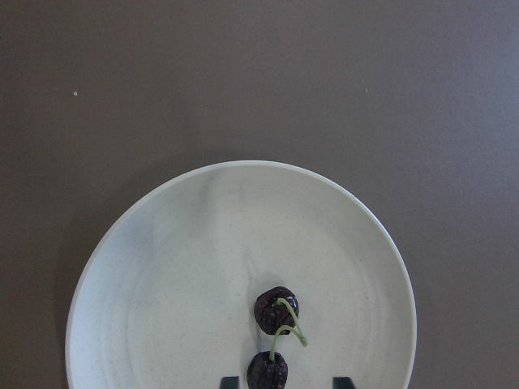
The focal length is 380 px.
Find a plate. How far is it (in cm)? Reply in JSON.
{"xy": [162, 284], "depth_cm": 22.4}
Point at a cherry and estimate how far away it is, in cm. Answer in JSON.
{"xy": [276, 309], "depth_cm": 22.6}
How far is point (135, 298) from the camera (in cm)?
21.9
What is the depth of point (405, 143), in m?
0.263
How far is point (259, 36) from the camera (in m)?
0.248
